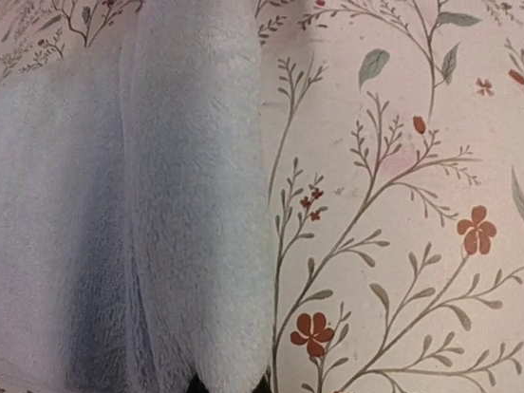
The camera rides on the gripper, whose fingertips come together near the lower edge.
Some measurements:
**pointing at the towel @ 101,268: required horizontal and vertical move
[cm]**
5.0 centimetres left and 2.0 centimetres up

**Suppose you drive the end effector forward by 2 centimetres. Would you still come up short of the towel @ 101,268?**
Yes

